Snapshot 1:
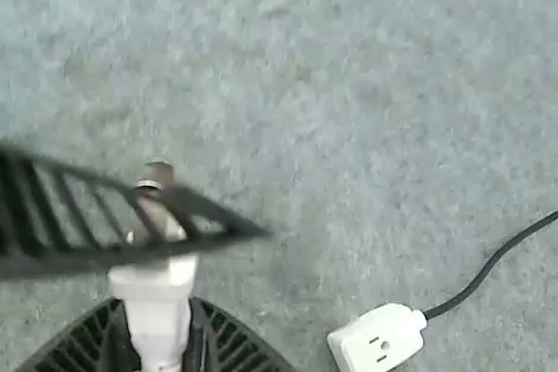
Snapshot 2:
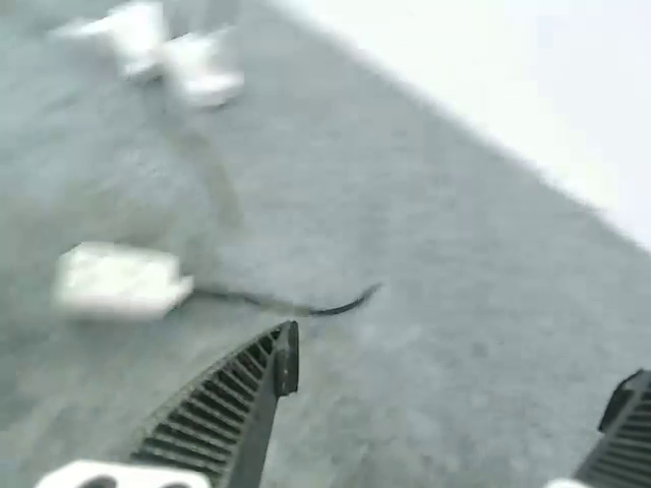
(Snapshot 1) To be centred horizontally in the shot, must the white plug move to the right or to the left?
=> left
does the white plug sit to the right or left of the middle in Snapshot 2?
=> left
